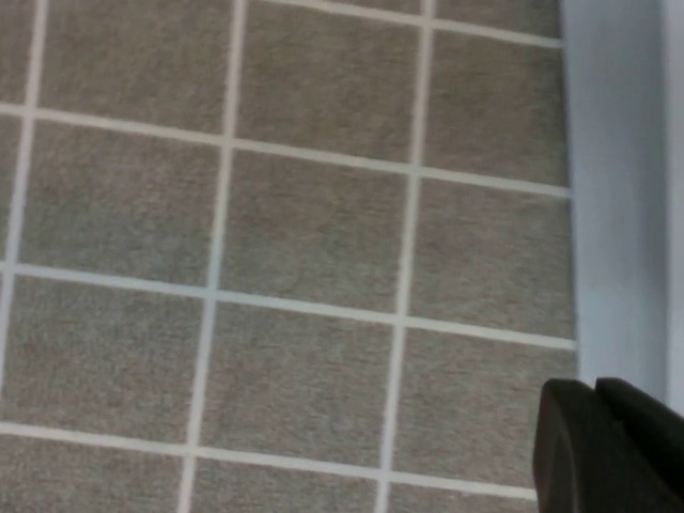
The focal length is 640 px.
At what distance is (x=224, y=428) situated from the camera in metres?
0.17

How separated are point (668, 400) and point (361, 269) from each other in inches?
3.49

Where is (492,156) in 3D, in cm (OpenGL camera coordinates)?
(4.3, 3.1, -18.1)

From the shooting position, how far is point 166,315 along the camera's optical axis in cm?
17.0

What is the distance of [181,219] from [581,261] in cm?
11.0

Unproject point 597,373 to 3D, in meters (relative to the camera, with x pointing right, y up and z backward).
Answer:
(0.070, -0.029, -0.175)

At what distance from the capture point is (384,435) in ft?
0.56

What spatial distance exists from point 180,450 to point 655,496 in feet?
0.40

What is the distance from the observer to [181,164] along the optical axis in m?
0.17

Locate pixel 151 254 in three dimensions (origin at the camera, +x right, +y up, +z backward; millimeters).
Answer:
(-50, 3, -172)

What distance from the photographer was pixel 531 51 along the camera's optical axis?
0.19m

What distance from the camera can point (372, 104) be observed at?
0.18m

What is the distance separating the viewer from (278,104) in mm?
179

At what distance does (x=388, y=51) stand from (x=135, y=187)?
0.262 ft

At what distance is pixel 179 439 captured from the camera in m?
0.17

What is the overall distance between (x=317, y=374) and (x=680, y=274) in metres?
0.10

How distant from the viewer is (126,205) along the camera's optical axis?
0.568 feet
